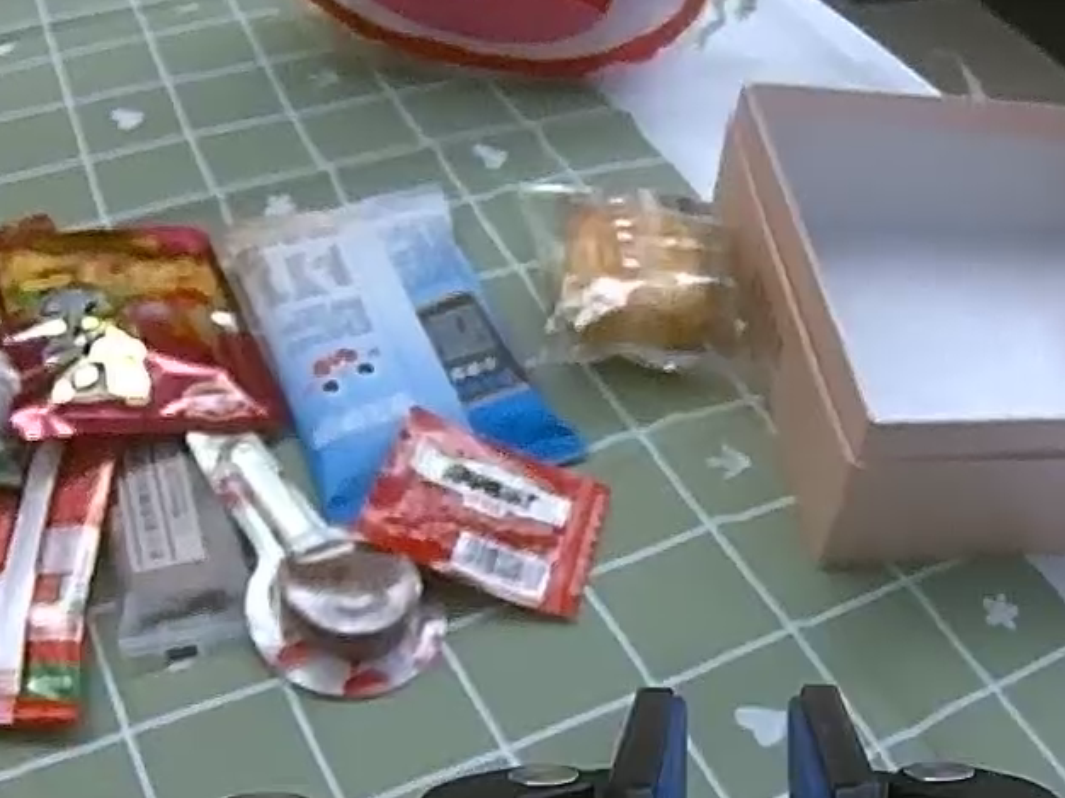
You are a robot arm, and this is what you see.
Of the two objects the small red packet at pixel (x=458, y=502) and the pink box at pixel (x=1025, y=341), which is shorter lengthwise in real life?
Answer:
the small red packet
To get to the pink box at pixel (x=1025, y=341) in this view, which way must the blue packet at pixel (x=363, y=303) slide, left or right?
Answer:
right
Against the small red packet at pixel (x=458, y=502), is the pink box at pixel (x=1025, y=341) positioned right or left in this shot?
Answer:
right
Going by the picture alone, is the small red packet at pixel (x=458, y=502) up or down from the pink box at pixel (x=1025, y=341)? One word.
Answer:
down
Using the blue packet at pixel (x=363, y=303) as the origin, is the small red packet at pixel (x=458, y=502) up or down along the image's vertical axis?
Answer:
down
